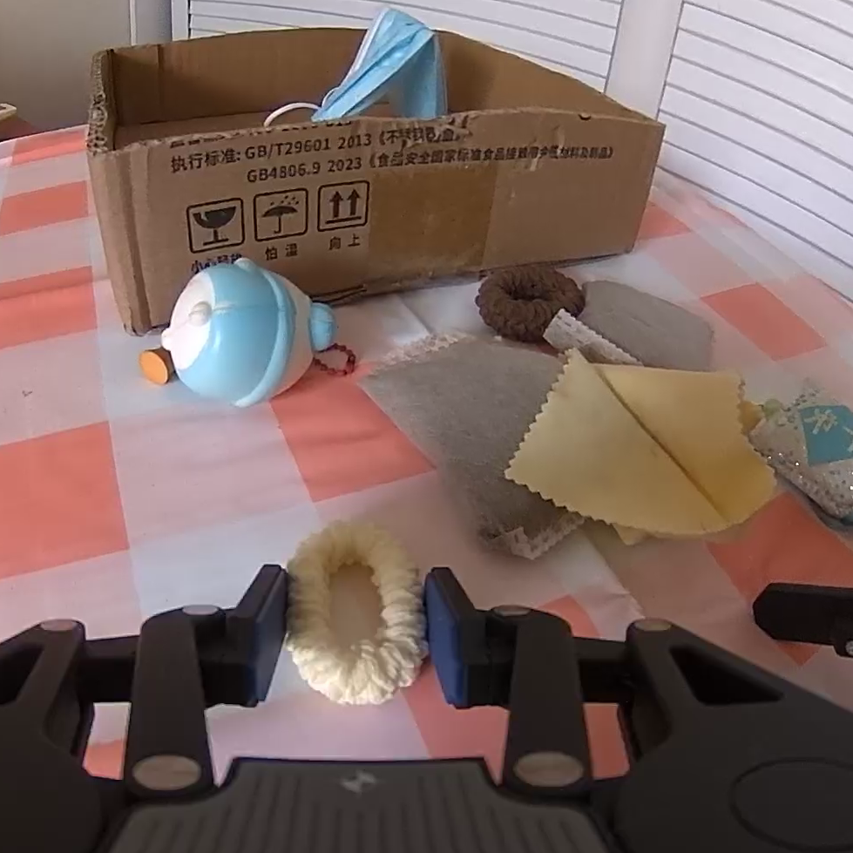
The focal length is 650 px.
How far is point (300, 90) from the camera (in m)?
0.43
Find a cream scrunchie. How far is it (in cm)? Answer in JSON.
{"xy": [357, 619], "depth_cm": 15.3}
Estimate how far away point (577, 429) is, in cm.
18.6
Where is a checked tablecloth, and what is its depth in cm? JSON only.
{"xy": [17, 383], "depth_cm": 22.3}
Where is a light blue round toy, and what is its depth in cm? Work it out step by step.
Pixel: (235, 340)
Edges: (222, 402), (295, 285)
Size in pixels = sqrt((295 - 222)**2 + (402 - 285)**2) = 138 px
True size ~ 4.4 cm
Distance = focal length * true size / size in pixels = 650 * 4.4 / 138 = 20.7 cm
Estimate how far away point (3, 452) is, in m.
0.20
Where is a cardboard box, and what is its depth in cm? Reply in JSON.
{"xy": [366, 192], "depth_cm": 23.5}
